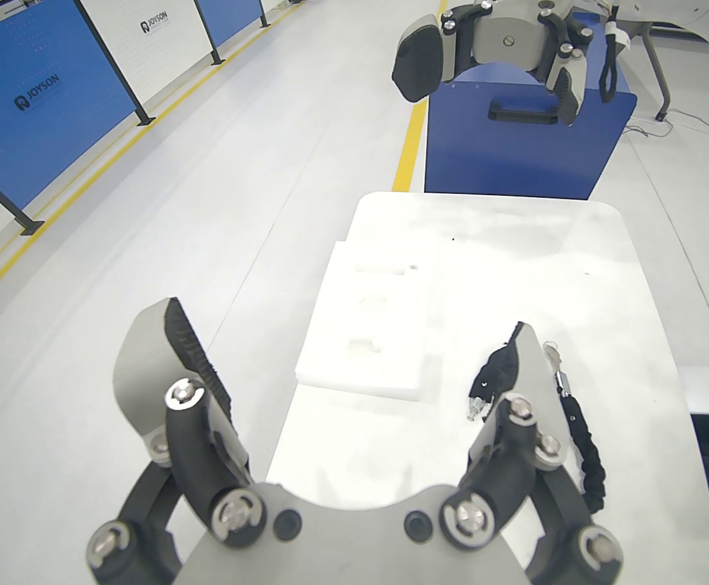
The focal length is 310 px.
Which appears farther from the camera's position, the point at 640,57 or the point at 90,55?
the point at 640,57

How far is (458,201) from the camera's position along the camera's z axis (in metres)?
0.745

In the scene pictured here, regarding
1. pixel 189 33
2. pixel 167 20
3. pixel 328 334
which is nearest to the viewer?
pixel 328 334

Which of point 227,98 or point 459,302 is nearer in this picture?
point 459,302

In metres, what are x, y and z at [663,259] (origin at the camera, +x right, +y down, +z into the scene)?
(1.370, -0.151, 1.279)

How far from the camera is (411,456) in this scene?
416mm

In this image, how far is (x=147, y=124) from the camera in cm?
287.5

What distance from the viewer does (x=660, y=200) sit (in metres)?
1.483

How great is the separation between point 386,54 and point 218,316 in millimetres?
3090

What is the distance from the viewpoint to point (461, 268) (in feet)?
2.020

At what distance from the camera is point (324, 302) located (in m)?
0.558

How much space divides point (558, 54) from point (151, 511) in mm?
331

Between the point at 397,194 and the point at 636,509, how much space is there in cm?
73.8

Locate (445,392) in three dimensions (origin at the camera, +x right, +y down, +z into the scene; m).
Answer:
(0.142, 0.156, 0.467)

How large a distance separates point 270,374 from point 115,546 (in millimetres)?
1185

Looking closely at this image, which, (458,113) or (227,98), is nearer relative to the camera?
(458,113)

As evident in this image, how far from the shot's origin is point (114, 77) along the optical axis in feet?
8.424

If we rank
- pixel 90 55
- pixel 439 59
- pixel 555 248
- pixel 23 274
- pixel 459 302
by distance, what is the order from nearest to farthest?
pixel 439 59 < pixel 459 302 < pixel 555 248 < pixel 23 274 < pixel 90 55

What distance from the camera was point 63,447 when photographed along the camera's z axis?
109.3 centimetres

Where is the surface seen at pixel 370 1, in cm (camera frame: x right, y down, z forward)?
(23.6, -421.1, 441.8)

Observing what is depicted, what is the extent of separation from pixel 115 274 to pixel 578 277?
6.764 feet

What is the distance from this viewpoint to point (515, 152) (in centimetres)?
70.1

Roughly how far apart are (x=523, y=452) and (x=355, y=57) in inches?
152.63
